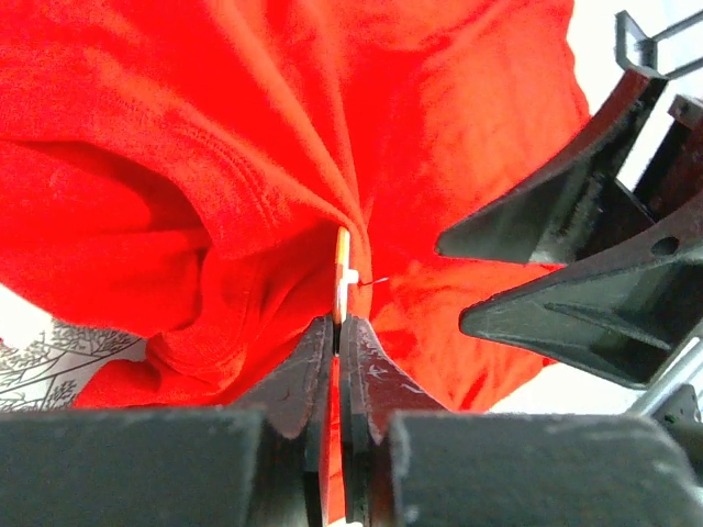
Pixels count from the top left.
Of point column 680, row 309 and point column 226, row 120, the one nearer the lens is point column 680, row 309.
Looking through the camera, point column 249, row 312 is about 194 millimeters away.
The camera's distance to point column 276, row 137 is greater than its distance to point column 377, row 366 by 111 millimeters.
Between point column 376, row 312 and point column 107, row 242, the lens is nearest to point column 107, row 242.
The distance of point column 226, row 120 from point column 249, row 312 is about 84 millimeters.
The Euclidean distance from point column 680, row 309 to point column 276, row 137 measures 175 millimeters.
